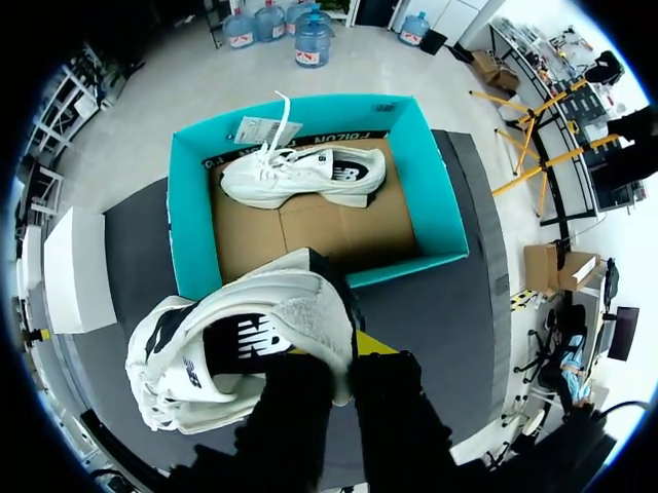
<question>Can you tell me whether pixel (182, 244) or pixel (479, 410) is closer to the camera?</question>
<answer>pixel (182, 244)</answer>
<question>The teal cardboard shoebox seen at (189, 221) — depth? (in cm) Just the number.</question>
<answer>27.0</answer>
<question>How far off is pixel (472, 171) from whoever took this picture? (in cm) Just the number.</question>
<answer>47.5</answer>
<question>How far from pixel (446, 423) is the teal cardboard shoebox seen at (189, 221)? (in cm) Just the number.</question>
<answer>78.1</answer>
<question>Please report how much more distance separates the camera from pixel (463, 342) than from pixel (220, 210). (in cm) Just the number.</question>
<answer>7.3</answer>
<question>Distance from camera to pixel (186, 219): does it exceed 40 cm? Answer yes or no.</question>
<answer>No</answer>
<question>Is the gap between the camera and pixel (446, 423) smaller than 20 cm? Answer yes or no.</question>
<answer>No</answer>
